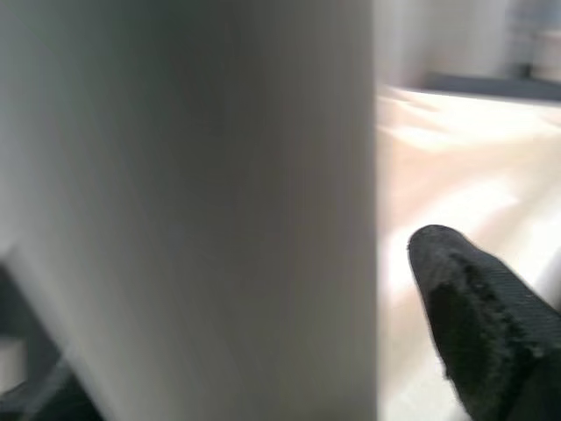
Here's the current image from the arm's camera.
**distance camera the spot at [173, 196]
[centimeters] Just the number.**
7.3

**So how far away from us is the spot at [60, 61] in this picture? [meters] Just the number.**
0.050

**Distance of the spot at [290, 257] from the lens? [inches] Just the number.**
3.1

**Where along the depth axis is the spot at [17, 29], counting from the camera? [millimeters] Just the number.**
48

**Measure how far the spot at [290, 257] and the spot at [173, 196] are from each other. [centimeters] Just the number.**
2.8

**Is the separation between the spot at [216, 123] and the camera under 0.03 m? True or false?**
false

